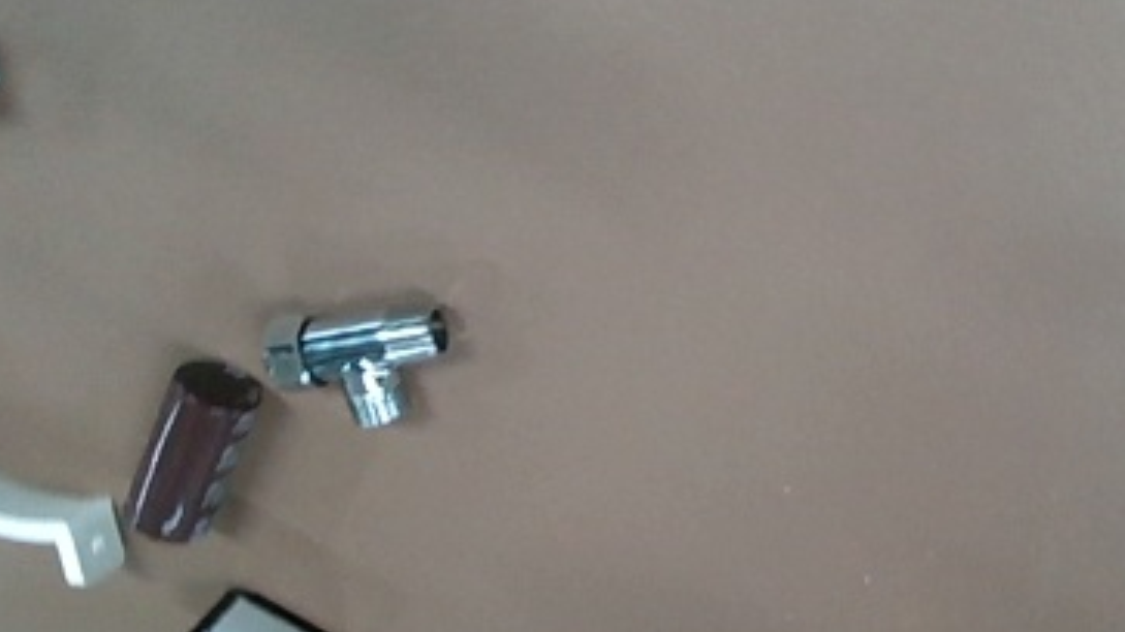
Input: If someone looked at this image through the back of the sheet, on which side of the brown cylinder at (193, 450) would they see the chrome fitting, right or left?
Output: left
Input: To have a horizontal scan of the image reach the brown cylinder at (193, 450) before the chrome fitting, should it begin at the right or left edge?
Output: left
